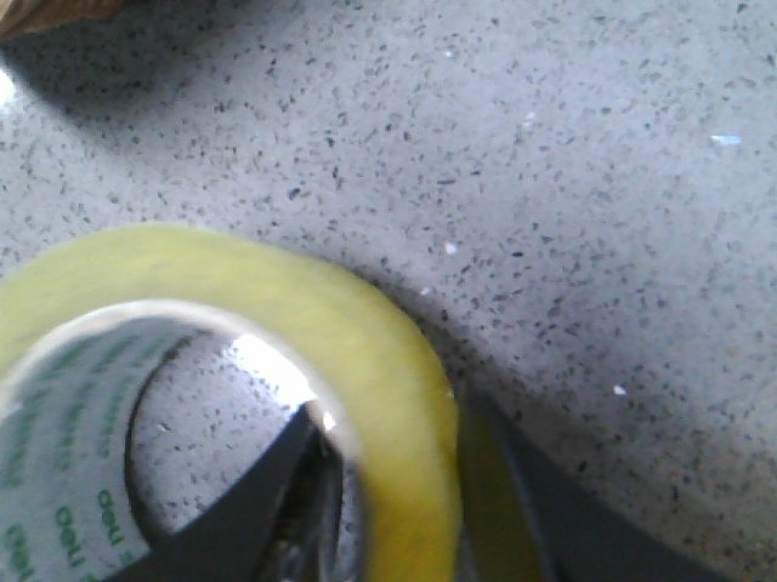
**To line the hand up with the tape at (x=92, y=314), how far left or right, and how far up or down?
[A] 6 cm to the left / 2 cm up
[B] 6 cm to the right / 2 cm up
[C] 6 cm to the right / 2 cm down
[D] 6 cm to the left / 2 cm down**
A

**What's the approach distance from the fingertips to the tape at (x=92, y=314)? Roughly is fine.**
1 cm

